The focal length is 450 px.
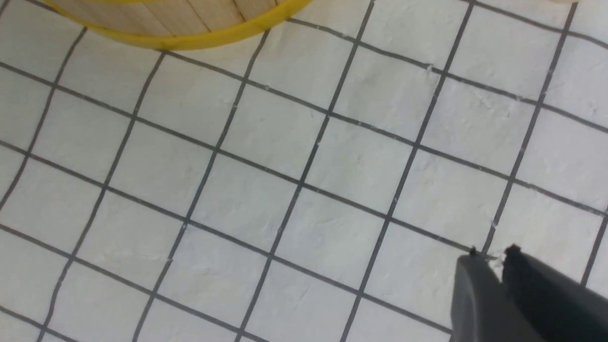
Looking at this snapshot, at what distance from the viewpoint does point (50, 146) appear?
9.84 inches

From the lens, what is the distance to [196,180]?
23.9 centimetres

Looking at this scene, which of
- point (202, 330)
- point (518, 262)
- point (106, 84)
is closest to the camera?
point (518, 262)

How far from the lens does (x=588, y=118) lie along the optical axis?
0.725ft

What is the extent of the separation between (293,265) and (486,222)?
9.8 cm

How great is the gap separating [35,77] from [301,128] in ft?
0.49

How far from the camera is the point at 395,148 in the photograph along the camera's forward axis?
229 mm

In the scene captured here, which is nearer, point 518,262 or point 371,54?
point 518,262

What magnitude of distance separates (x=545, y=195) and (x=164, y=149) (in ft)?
0.64

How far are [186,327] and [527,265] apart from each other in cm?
17.8

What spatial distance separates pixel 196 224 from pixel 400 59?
0.14 m

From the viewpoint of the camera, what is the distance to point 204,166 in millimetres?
239

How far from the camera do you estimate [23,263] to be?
24.2 cm

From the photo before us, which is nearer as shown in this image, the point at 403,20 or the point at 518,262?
the point at 518,262

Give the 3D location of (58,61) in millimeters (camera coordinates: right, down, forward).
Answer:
(-135, -60, 255)

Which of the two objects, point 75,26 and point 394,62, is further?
point 75,26

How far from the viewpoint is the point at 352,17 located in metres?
0.24

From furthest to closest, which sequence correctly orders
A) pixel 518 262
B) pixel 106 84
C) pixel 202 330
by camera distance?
pixel 106 84
pixel 202 330
pixel 518 262

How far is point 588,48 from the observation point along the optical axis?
0.23m

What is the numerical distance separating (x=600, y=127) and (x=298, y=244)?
0.16m

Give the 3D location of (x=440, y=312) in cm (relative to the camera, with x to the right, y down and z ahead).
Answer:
(6.6, 6.9, 21.6)

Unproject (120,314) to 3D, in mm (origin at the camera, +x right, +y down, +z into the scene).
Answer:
(-94, 74, 233)

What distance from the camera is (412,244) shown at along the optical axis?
0.22 meters
